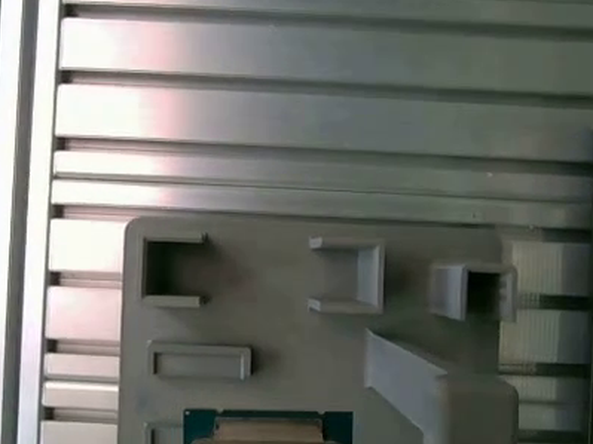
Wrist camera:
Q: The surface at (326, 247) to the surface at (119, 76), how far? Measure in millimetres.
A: 160
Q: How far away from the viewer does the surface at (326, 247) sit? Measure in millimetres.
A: 310
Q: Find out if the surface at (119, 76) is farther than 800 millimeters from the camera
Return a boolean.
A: False
